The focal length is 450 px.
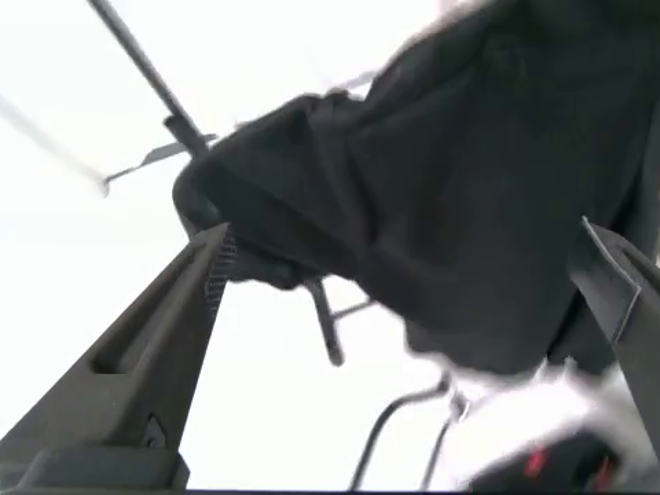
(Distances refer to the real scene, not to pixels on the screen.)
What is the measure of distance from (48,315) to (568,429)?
63.44 inches

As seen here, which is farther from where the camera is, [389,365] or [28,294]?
[28,294]

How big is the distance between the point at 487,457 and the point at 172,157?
1536mm

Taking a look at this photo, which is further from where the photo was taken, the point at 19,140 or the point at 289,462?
the point at 19,140

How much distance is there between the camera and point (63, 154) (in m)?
1.659

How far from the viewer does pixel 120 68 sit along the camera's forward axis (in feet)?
4.996

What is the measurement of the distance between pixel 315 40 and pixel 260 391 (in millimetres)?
1169

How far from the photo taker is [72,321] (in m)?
1.557

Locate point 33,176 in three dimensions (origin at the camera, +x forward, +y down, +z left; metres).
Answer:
(1.642, -0.247, 1.026)

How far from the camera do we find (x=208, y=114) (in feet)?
5.508

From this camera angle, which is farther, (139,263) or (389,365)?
(139,263)

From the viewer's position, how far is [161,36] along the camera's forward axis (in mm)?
1423

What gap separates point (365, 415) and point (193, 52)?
4.112 ft

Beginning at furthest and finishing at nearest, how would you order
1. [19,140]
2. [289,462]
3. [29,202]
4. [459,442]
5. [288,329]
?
[29,202], [19,140], [288,329], [289,462], [459,442]

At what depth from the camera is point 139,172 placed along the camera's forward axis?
5.960ft

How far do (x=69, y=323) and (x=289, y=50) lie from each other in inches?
46.84

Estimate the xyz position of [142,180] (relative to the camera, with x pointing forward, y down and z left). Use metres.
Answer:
(1.793, -0.258, 0.717)

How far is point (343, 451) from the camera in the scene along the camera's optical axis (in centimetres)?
112.0

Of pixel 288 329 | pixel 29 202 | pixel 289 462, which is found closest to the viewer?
pixel 289 462

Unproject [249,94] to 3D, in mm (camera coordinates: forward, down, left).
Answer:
(1707, -574, 295)

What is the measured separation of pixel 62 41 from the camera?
1407 mm

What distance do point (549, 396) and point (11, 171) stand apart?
1761 millimetres

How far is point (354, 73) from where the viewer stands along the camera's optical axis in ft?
5.640
